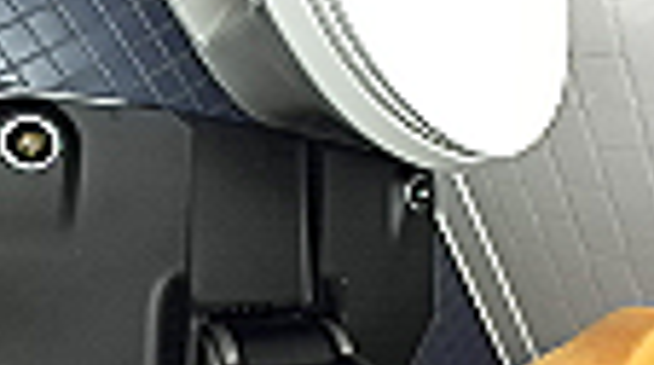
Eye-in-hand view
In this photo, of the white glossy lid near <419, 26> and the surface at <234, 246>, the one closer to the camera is the white glossy lid near <419, 26>.
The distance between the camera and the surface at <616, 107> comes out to 30.2 inches.
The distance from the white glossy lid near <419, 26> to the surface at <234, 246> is 14.0 inches.
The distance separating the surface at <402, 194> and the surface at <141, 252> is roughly 16.1 inches.
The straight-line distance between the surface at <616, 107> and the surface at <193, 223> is 24.4 inches.
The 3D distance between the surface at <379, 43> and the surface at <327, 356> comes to 14.4 inches.
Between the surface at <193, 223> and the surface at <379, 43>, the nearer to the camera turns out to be the surface at <379, 43>.
